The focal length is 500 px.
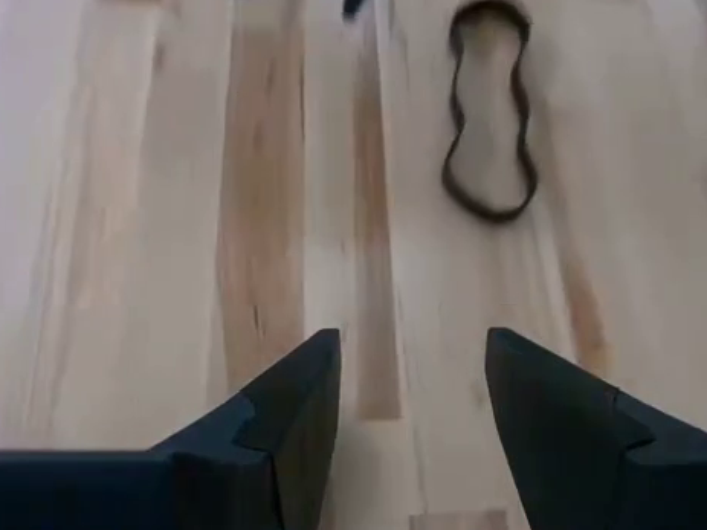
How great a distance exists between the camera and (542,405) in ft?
0.252

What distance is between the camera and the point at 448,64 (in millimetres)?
296

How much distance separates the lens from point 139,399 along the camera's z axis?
0.224 m

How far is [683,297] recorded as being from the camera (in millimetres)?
248

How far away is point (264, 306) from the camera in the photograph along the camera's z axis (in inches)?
9.48

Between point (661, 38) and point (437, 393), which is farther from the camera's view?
point (661, 38)

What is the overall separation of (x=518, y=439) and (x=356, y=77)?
0.816 ft

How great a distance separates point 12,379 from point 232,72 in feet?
0.633

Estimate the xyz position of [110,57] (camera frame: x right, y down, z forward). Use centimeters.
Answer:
(-14.0, -12.0, 28.9)

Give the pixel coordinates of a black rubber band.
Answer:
(489, 129)

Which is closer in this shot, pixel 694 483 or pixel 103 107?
pixel 694 483

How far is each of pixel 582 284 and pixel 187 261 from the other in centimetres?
20.0

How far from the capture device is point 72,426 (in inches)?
8.64

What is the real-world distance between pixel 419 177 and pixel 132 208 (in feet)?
0.493

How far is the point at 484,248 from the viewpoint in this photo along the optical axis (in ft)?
0.836

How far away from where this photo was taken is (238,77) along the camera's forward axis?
287 millimetres

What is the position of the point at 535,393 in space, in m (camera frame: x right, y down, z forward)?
(0.030, 0.021, 0.080)

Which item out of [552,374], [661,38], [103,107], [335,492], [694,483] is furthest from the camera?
[661,38]
